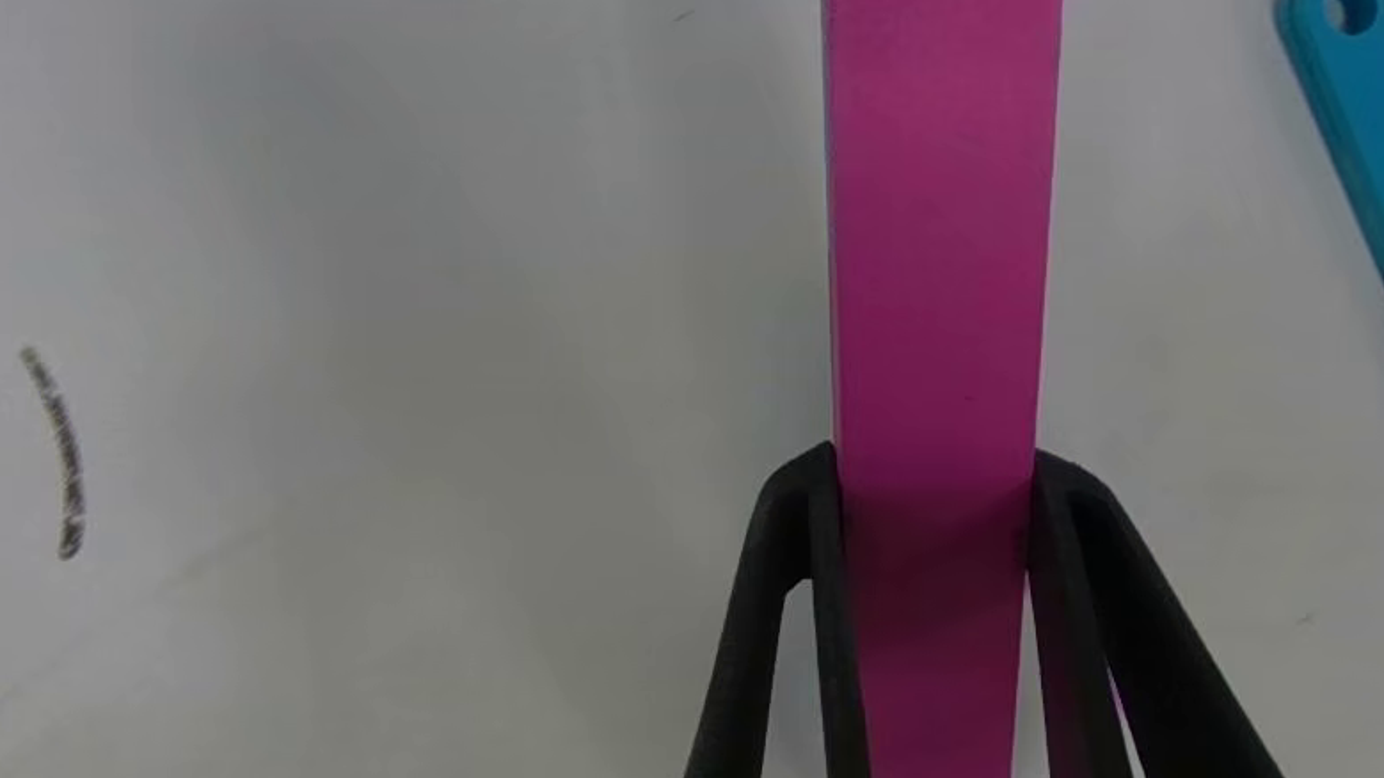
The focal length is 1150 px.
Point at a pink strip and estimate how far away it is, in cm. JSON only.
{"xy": [940, 25], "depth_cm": 9.5}
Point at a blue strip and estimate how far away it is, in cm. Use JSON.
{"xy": [1342, 25], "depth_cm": 19.1}
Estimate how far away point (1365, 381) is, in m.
0.189
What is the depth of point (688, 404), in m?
0.164
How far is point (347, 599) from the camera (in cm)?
15.2
